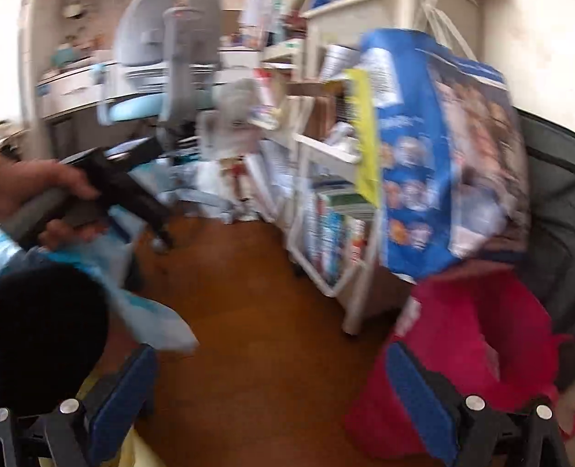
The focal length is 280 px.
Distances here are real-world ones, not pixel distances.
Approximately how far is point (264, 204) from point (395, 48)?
0.78 meters

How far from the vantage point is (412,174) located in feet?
0.85

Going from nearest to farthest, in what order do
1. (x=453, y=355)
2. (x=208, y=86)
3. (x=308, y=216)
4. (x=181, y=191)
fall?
(x=453, y=355), (x=308, y=216), (x=208, y=86), (x=181, y=191)

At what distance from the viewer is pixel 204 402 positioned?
19.22 inches

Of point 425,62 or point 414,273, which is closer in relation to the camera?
point 425,62

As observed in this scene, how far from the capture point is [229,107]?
37.74 inches

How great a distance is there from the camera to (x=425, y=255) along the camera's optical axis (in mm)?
276

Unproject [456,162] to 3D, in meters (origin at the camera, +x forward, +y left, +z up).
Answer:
(0.226, -0.157, 0.070)

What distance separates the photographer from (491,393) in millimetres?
200

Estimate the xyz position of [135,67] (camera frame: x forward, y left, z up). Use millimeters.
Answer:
(707, 477, 562)

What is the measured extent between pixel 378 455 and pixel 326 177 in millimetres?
687

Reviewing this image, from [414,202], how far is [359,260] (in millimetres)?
404

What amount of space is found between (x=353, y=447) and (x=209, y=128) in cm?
116.3

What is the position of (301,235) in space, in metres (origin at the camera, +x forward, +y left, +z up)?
(0.800, -0.041, -0.006)

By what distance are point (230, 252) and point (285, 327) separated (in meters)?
0.39

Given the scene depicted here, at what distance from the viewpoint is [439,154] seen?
0.767 ft

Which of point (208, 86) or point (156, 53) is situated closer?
point (156, 53)

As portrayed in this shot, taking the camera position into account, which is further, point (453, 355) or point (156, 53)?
point (156, 53)

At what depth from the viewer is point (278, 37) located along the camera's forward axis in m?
0.77

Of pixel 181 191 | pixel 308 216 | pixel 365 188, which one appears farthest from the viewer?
pixel 181 191

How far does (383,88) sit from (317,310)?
615mm

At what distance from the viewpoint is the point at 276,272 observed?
35.01 inches

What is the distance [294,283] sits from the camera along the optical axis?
33.35 inches
